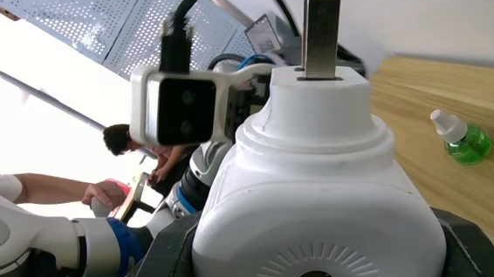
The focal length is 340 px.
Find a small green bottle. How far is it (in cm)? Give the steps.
Location: (468, 144)
Edge pixels: (445, 147), (469, 123)
Span in the image = sqrt((469 - 445)**2 + (147 - 123)**2) = 34 px
Real span ~ 3.8 cm
Distance = focal length * real span / span in the image = 340 * 3.8 / 34 = 38.0 cm
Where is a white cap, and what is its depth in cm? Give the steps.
Location: (450, 126)
Edge pixels: (432, 112), (462, 138)
Span in the image = sqrt((462 - 432)**2 + (138 - 112)**2) = 40 px
Real span ~ 4.6 cm
Distance = focal length * real span / span in the image = 340 * 4.6 / 40 = 39.1 cm
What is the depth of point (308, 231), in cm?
6.9
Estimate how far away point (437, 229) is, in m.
0.070
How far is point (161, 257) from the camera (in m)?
0.072
